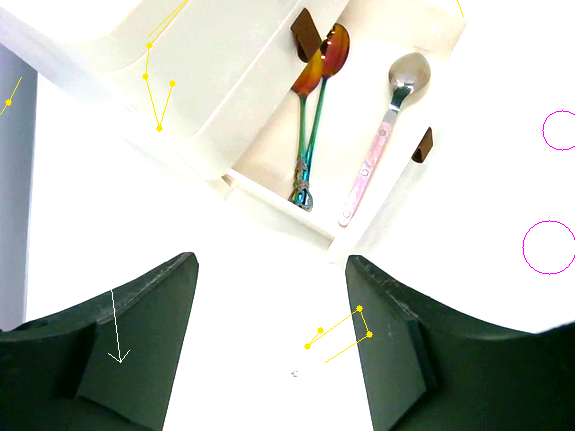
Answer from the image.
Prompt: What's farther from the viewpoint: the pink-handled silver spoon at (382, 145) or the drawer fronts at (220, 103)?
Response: the pink-handled silver spoon

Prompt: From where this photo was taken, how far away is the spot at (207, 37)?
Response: approximately 19 centimeters

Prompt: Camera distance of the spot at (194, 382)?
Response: approximately 34 centimeters

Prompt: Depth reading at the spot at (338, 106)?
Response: approximately 39 centimeters

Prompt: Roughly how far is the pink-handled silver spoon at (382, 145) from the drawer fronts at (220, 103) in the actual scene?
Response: approximately 19 centimeters

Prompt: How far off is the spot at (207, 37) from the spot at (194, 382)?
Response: approximately 31 centimeters

